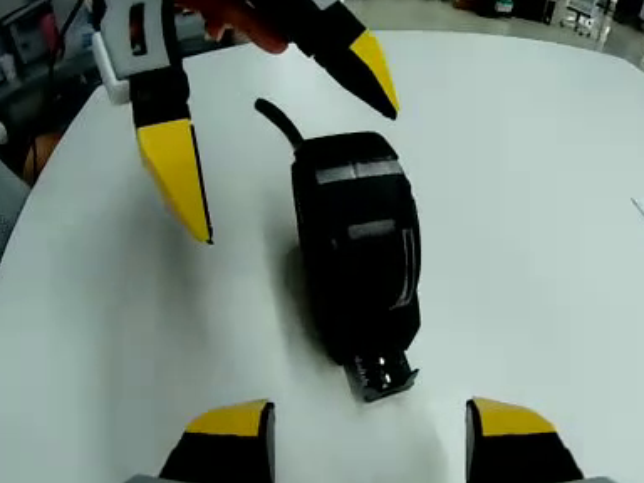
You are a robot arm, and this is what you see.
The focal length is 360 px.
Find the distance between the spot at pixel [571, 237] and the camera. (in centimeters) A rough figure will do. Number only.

20

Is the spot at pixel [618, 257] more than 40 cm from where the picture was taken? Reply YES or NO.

NO.

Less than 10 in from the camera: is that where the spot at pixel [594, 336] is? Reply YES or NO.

YES.

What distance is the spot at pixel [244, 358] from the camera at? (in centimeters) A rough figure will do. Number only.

17

